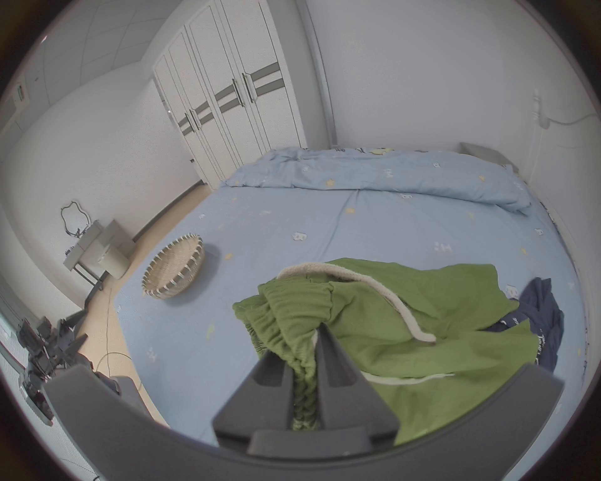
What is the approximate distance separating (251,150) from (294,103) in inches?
23.16

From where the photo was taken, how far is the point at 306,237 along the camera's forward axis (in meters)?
0.488

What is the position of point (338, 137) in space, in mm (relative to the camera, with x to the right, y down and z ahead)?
(373, -1008, 1388)

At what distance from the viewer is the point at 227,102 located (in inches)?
40.11

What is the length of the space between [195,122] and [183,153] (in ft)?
5.991

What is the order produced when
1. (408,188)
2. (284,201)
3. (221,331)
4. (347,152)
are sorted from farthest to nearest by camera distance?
(347,152) → (284,201) → (408,188) → (221,331)

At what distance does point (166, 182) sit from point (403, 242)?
3.612 metres

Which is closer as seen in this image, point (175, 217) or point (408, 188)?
point (408, 188)

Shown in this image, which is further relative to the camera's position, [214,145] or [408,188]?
[214,145]

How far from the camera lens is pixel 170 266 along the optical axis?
1.764 ft

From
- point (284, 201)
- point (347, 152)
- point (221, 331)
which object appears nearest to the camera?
point (221, 331)

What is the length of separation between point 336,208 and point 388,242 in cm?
22.3

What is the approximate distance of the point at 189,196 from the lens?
2801mm

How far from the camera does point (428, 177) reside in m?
0.482

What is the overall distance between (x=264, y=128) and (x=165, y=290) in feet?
4.191

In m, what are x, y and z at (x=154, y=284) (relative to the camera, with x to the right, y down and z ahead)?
(-0.527, 0.156, 0.452)

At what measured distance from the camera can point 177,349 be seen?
0.309m

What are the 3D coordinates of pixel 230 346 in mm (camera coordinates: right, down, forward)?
(-152, 232, 301)

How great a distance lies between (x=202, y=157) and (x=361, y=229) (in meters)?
2.012

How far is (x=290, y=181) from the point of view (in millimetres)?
738

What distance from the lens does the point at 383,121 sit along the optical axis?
109.9 centimetres

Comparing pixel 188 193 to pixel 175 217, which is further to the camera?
pixel 188 193

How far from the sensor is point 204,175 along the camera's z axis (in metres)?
1.864
